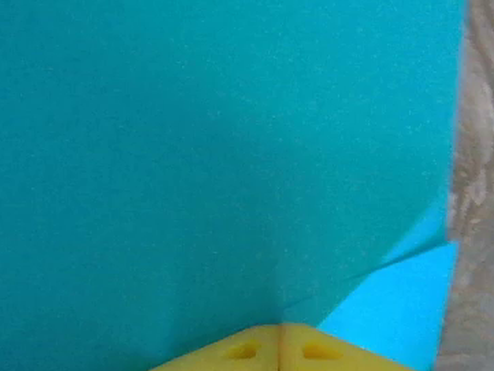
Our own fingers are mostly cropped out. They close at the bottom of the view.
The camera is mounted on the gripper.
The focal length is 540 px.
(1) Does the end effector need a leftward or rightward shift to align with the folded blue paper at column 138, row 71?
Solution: Confirmed: left.
